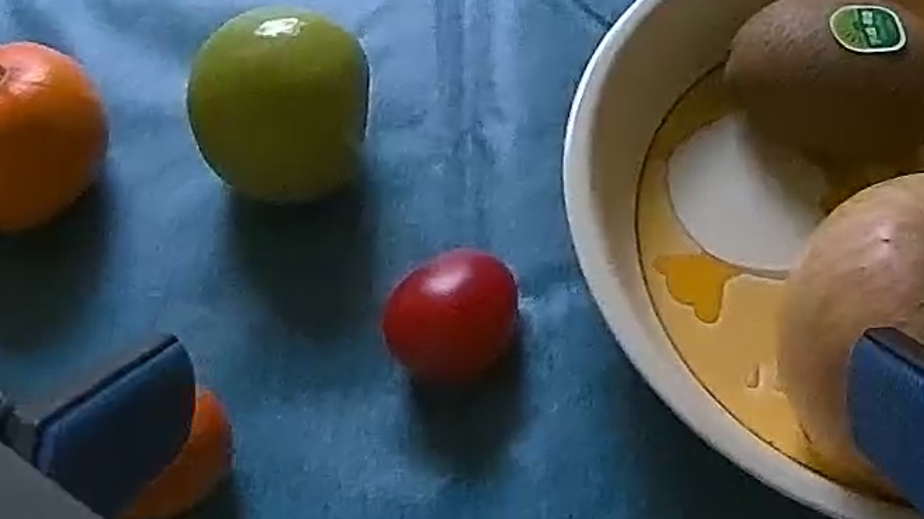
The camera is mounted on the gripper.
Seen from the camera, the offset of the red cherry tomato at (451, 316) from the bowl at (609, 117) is 0.04 m left, 0.05 m down and 0.03 m back.
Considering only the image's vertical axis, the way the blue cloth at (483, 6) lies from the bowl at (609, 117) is up.
